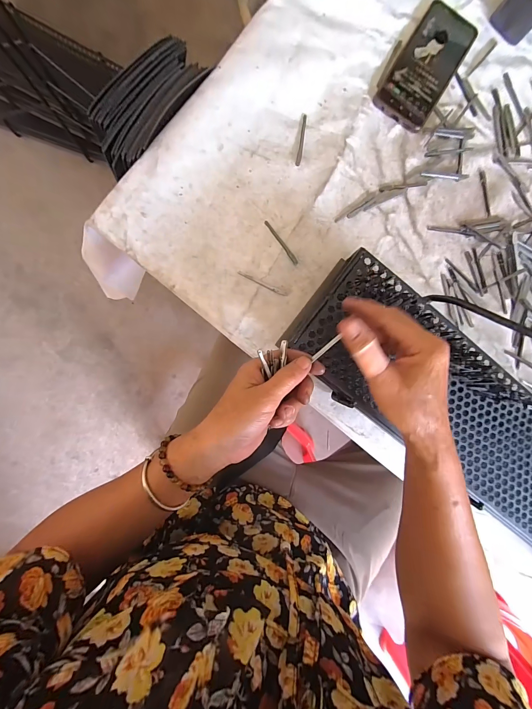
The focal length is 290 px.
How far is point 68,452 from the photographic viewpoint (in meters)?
0.90

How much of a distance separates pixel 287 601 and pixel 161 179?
454mm

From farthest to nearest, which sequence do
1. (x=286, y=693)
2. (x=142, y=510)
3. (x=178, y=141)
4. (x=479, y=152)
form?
(x=479, y=152) → (x=178, y=141) → (x=142, y=510) → (x=286, y=693)

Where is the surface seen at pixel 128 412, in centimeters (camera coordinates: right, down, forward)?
(-44.0, 18.5, 93.9)

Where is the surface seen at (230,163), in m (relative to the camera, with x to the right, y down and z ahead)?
(-0.045, -0.242, 0.371)

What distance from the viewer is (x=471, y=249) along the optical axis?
0.41 metres

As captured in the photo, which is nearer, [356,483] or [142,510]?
[142,510]

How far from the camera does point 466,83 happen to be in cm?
40.9

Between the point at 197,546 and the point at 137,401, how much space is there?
0.77 metres

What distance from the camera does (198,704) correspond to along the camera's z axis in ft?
0.52

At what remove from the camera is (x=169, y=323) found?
93.7cm

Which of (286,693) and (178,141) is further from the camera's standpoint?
(178,141)

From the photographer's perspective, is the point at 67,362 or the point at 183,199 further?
the point at 67,362

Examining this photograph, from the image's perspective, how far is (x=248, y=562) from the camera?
0.851 feet

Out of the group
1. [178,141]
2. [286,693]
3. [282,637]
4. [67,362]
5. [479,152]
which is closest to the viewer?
[286,693]

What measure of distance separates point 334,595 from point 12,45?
1.08 metres

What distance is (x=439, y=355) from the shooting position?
0.754ft

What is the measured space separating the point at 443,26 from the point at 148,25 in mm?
1040

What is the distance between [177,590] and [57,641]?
8.0 cm

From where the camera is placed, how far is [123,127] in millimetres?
351

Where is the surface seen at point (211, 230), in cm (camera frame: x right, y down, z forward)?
(-6.9, -15.5, 36.8)

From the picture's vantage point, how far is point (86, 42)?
89.1cm

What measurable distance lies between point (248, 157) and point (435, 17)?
323mm
